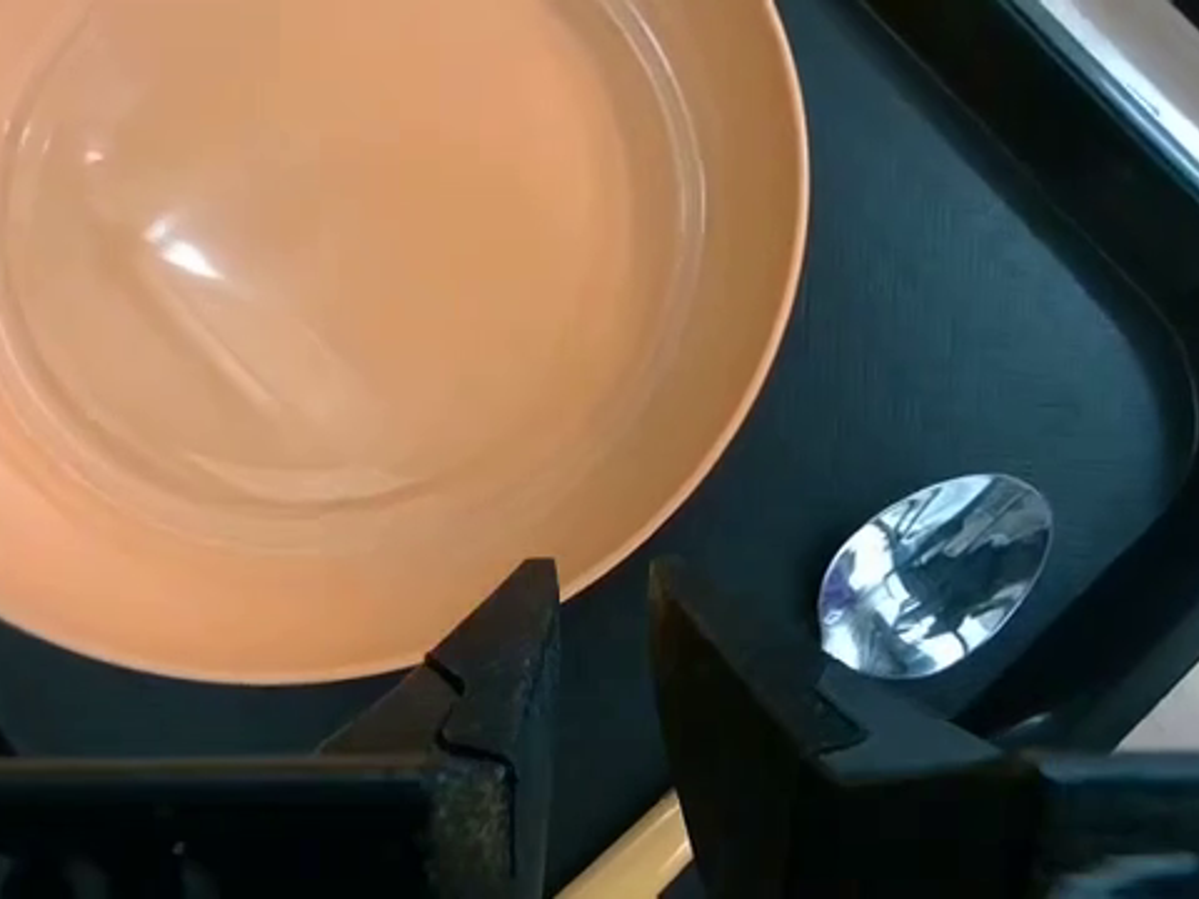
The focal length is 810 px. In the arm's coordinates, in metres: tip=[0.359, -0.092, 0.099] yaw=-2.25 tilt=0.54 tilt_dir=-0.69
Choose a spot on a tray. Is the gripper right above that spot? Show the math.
Tray: at (1050, 335)
Where the gripper would land: (581, 594)
Offset right in the image: about 0.137 m
Offset up in the image: about 0.074 m
Image right, in the arm's axes = (cos(yaw), sin(yaw)) = (cos(-2.25), sin(-2.25)) = (-0.628, -0.778)
Image up, in the arm's axes = (-sin(yaw), cos(yaw)) = (0.778, -0.628)
Move = offset right * image right + offset up * image up = 0.137 * (-0.628, -0.778) + 0.074 * (0.778, -0.628) = (-0.028, -0.153) m
New position = tip + move = (0.359, -0.092) + (-0.028, -0.153) = (0.331, -0.245) m
Length of the move = sqrt((-0.028)^2 + (-0.153)^2) = 0.156 m
Lined up (within 0.02 m)? 0.156 >= 0.02, so no
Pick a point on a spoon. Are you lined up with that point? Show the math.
Spoon: at (932, 573)
Where the gripper would land: (581, 594)
Offset right in the image: about 0.091 m
Offset up in the image: about 0.005 m
Image right, in the arm's axes = (cos(yaw), sin(yaw)) = (cos(-2.25), sin(-2.25)) = (-0.628, -0.778)
Image up, in the arm's axes = (-sin(yaw), cos(yaw)) = (0.778, -0.628)
Move = offset right * image right + offset up * image up = 0.091 * (-0.628, -0.778) + 0.005 * (0.778, -0.628) = (-0.053, -0.074) m
New position = tip + move = (0.359, -0.092) + (-0.053, -0.074) = (0.306, -0.166) m
Length of the move = sqrt((-0.053)^2 + (-0.074)^2) = 0.091 m
Lined up (within 0.02 m)? 0.091 >= 0.02, so no
